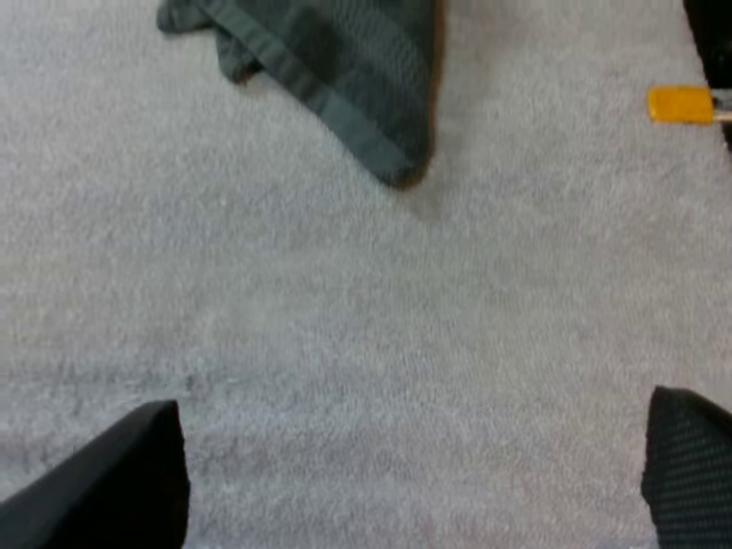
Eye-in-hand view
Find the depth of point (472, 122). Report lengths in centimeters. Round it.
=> 41
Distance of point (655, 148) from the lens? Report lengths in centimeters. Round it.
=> 39
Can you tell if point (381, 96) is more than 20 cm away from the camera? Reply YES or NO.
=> YES
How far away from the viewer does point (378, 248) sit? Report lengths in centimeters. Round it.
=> 36
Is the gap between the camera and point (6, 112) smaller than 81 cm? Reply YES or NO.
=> YES
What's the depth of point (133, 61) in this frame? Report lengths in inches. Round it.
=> 19
